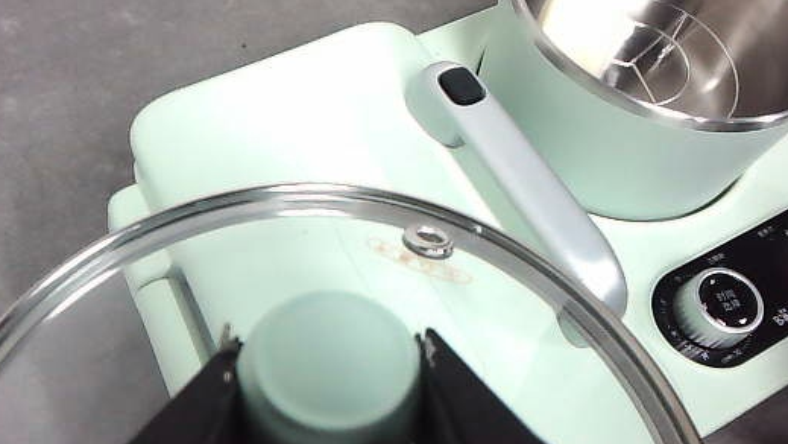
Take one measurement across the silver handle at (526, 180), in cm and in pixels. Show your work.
True span ≈ 12.7 cm
Opposite edges: (422, 73), (624, 281)
Apparent span = √((624 - 422)² + (281 - 73)²) = 290 px
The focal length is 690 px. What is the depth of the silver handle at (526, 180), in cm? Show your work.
Distance = focal length × true span / apparent span = 690 × 12.7 / 290 = 30.2 cm
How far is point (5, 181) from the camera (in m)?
0.42
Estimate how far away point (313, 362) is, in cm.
10.6
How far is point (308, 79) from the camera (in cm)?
36.1
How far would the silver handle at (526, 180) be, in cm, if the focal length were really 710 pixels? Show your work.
Distance = focal length × true span / apparent span = 710 × 12.7 / 290 = 31.1 cm
